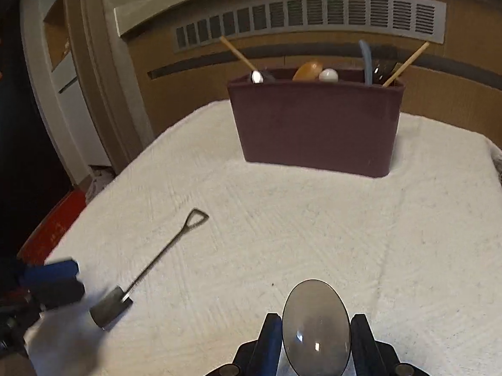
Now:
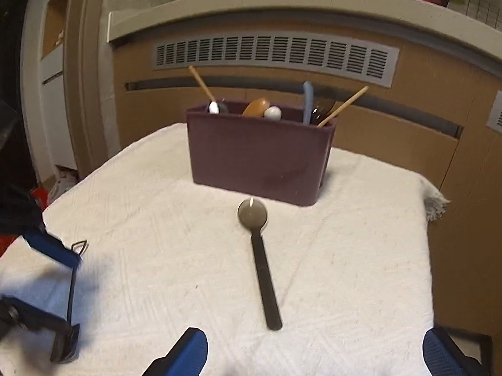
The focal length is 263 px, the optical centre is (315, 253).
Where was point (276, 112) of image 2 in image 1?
[332, 75]
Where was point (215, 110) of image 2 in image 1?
[259, 80]
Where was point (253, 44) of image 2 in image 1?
[283, 10]
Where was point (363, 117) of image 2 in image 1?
[418, 77]
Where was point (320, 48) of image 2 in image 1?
[360, 6]
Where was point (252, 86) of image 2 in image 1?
[290, 54]
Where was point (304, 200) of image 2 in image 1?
[378, 170]
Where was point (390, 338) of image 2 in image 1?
[491, 326]
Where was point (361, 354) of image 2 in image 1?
[465, 348]
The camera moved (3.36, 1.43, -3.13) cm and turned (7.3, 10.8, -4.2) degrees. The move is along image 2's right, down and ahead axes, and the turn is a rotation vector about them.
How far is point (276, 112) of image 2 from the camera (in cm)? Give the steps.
Same point in image 1: (332, 75)
Lens distortion: too large to triangulate
Estimated depth ≈ 28.9 cm
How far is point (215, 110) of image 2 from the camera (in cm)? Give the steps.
Same point in image 1: (259, 80)
Lens distortion: too large to triangulate
Estimated depth ≈ 30.2 cm
